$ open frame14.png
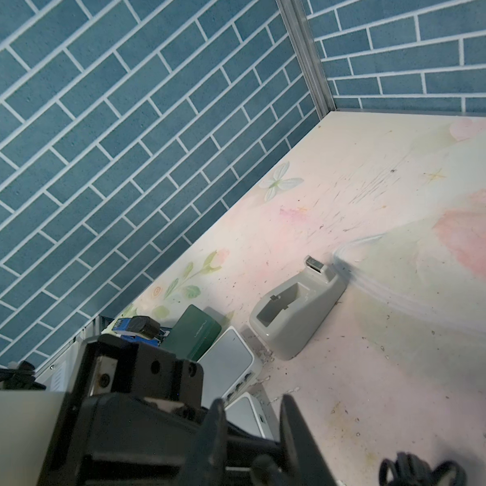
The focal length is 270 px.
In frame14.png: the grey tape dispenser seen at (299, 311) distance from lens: 0.312 meters
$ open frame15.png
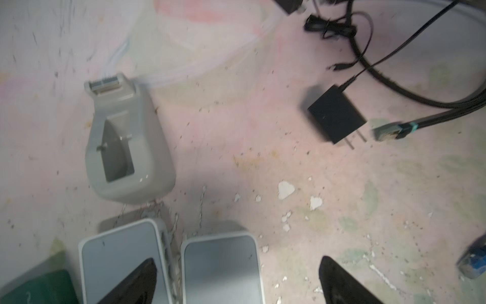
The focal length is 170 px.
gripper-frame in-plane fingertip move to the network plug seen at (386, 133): 0.178 meters right / 0.031 meters up
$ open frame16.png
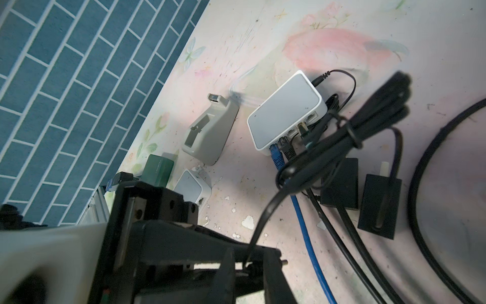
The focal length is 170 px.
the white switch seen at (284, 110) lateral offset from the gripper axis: 0.053 meters right
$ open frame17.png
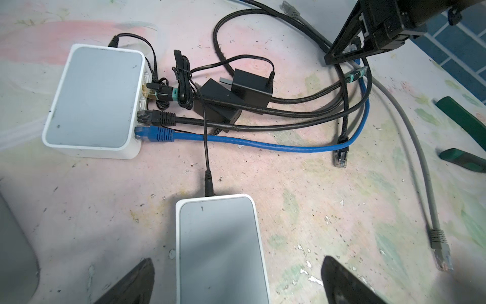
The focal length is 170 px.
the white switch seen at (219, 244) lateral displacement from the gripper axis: 0.013 meters left
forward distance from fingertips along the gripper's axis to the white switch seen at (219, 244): 0.036 meters
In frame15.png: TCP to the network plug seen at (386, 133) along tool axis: 0.130 meters
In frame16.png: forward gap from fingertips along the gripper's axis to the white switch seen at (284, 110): 0.174 meters
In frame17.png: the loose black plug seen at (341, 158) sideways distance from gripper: 0.138 meters right
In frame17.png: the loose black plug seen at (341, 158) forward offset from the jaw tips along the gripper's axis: 0.137 meters
